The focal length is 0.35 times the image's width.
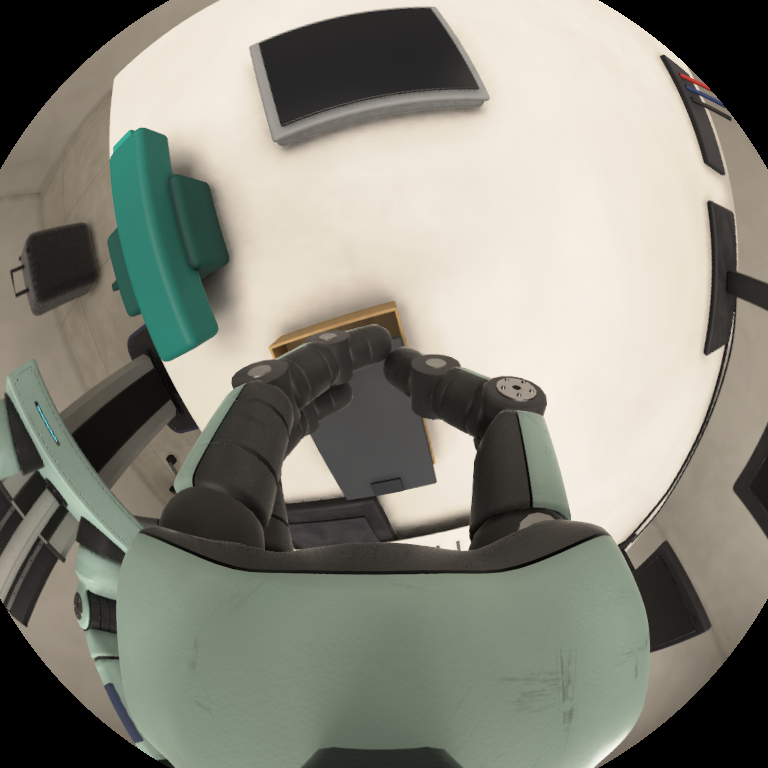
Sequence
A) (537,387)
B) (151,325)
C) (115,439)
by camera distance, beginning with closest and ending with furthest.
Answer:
(537,387), (151,325), (115,439)

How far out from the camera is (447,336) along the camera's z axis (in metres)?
0.257

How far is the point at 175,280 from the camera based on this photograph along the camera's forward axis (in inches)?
5.70

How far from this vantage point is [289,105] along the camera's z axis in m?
0.124

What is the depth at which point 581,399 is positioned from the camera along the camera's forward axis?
296mm

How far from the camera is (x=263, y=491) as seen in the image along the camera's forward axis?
0.054m

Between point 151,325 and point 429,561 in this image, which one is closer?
point 429,561

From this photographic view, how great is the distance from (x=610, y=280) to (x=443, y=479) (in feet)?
1.138

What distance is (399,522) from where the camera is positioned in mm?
397

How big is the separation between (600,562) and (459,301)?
0.245 metres

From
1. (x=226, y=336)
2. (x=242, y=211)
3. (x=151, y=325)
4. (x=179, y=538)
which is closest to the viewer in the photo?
(x=179, y=538)

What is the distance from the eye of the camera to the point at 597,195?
17.5 cm

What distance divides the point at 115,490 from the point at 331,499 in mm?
2231

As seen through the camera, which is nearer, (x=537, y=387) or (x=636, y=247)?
(x=537, y=387)

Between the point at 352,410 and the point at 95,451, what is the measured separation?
0.862 m

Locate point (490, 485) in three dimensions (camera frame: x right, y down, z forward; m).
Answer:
(0.028, 0.027, 0.063)

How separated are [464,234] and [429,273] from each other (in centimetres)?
5.2

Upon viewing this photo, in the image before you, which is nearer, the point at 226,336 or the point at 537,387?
the point at 537,387

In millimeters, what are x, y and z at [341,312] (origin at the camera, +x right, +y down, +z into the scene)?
(-41, -68, 244)

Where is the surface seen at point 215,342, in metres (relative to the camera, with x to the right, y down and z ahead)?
(-0.188, -0.046, 0.253)

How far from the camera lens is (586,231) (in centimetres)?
19.8

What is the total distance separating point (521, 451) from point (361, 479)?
9.78 inches

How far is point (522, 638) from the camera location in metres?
0.017
